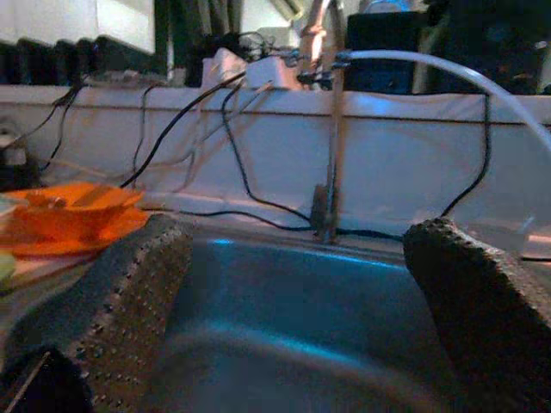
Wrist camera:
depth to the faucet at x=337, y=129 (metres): 0.508
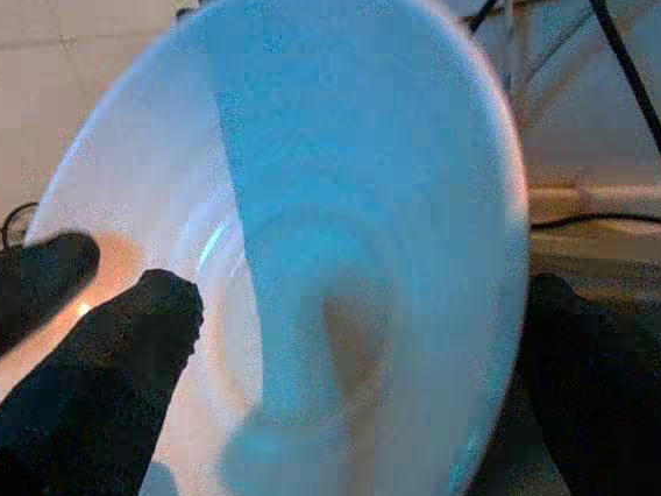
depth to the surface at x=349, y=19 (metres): 0.116
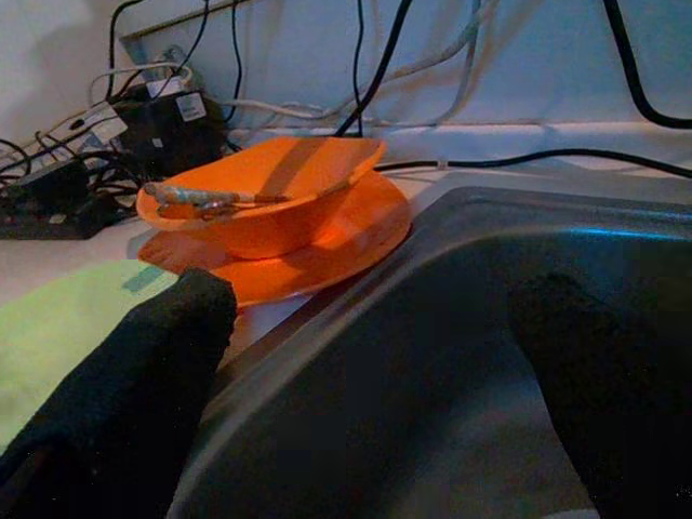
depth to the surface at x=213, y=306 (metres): 0.089
